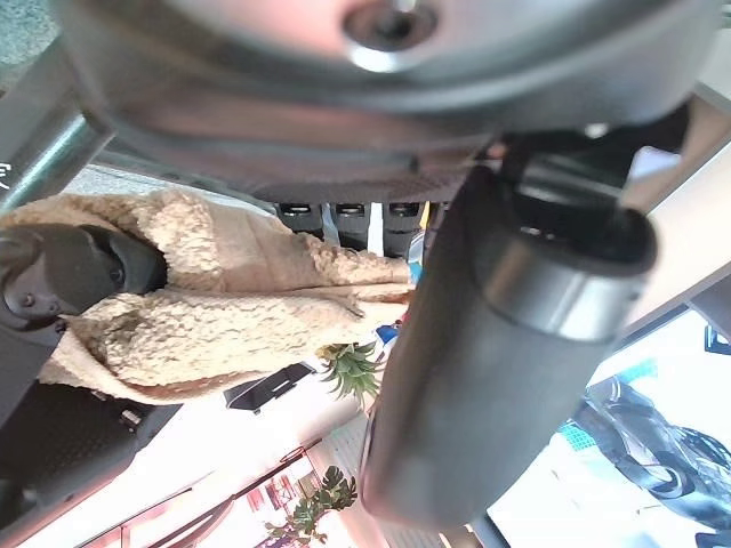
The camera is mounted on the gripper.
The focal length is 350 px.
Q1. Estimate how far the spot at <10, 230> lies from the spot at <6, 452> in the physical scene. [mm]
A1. 85 mm

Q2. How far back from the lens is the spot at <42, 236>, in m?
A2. 0.107 m

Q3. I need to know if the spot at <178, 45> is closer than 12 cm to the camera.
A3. yes

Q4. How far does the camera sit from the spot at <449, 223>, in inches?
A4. 2.5 in

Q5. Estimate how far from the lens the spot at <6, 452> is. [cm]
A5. 12.6 cm

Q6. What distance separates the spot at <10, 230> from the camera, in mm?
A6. 108 mm

